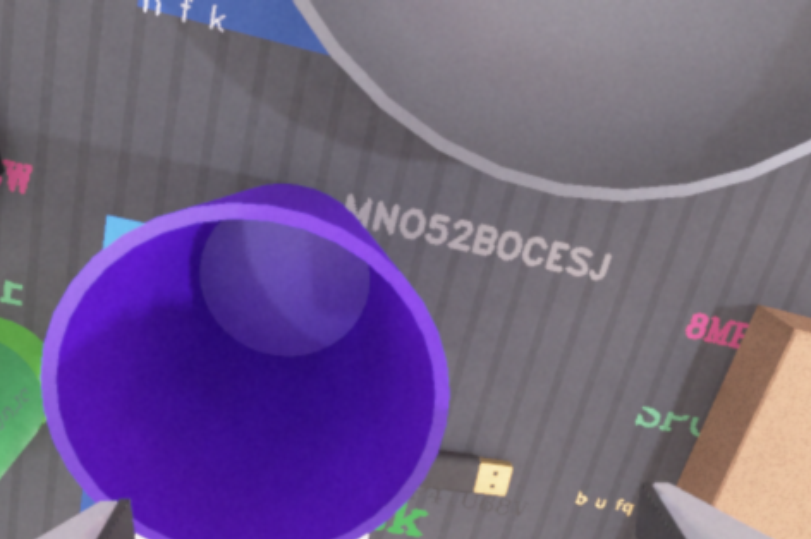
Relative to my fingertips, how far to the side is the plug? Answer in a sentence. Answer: The lateral move that lines the hand up with the plug is 2.9 centimetres right.
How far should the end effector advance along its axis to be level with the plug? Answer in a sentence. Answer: Depth-wise, along the approach, the plug lies in front of the fingers by 10.4 centimetres.
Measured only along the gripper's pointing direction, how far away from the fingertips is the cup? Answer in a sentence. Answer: Only counting the approach direction, the cup is forward of the fingertip plane by 8.7 centimetres.
